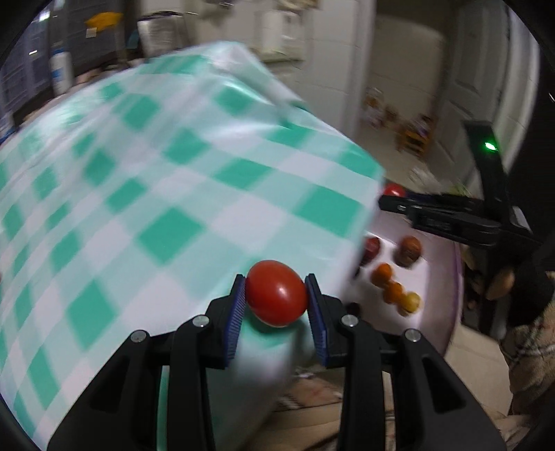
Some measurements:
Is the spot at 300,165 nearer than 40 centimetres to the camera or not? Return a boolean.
True
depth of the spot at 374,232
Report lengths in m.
0.499 metres
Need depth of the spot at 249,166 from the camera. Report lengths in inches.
10.1 inches
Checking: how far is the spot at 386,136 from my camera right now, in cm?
216.5 centimetres
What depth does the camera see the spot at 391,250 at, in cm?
47.2 centimetres
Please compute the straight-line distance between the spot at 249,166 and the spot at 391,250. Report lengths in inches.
15.9 inches
